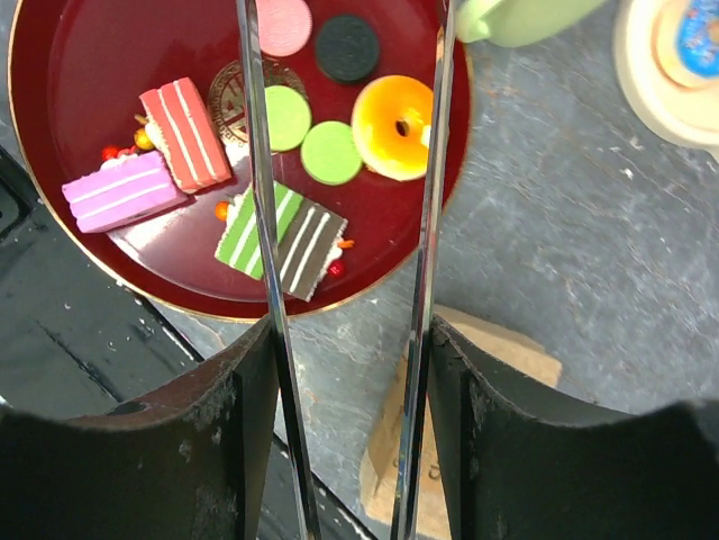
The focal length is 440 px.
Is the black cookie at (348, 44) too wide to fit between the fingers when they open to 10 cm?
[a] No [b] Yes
a
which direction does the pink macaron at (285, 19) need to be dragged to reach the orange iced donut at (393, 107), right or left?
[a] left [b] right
b
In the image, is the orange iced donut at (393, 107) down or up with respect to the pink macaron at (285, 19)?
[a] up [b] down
b
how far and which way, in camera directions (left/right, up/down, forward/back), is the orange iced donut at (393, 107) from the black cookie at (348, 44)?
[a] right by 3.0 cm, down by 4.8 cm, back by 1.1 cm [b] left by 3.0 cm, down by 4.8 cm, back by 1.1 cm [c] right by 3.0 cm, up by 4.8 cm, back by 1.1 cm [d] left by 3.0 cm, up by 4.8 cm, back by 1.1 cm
a
